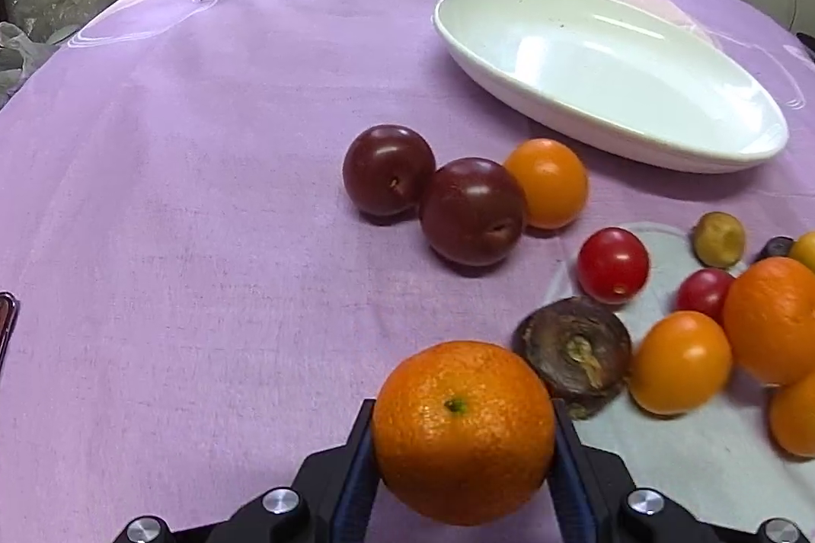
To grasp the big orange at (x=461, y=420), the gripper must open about 4.0cm.
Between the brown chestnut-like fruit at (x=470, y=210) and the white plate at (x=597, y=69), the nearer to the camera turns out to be the brown chestnut-like fruit.
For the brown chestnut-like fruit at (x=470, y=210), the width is 3.9cm.
